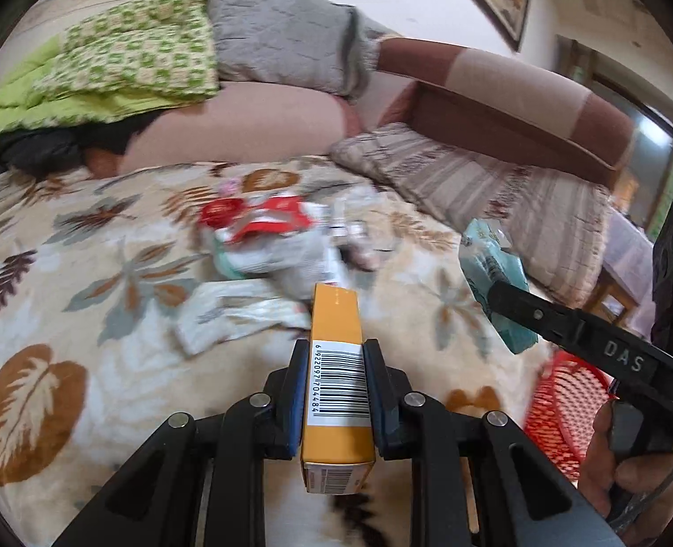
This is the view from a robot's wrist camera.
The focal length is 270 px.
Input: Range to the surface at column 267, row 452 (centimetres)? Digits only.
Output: 6
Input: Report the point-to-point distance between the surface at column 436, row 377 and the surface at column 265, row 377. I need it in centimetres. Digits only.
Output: 15
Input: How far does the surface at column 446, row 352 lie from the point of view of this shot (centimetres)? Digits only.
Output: 25
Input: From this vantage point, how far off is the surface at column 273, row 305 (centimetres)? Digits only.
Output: 23
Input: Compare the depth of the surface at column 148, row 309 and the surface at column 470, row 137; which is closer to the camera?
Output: surface at column 148, row 309
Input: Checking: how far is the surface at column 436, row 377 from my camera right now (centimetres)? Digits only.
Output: 22
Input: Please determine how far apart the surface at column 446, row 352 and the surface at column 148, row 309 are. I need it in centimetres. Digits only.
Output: 29
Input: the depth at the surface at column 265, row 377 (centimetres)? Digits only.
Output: 19
